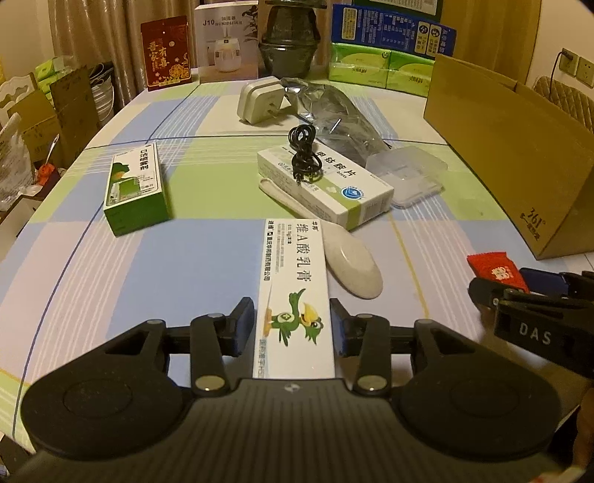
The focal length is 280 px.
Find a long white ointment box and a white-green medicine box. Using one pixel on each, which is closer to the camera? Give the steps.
Long white ointment box: pixel (293, 275), depth ~ 15.2 cm
White-green medicine box: pixel (334, 186), depth ~ 22.1 cm
Compare the depths: 15.2 < 22.1
Closer to the camera: long white ointment box
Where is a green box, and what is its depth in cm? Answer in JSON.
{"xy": [136, 190], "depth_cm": 20.4}
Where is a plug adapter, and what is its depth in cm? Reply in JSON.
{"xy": [260, 99], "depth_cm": 32.6}
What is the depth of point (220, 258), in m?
0.20
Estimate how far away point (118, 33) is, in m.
0.94
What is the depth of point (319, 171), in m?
0.24
